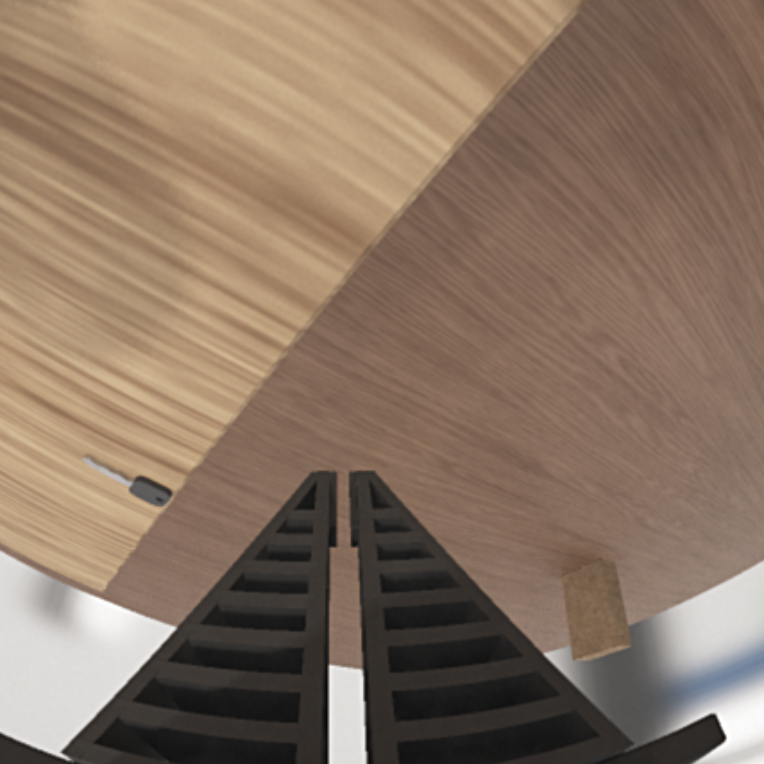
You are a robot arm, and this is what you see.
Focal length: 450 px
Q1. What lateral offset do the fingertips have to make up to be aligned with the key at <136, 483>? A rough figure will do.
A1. 94 mm left.

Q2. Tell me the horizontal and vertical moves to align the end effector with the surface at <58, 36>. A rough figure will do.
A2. 65 mm left and 110 mm up.

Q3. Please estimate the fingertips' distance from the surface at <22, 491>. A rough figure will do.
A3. Approximately 243 mm.

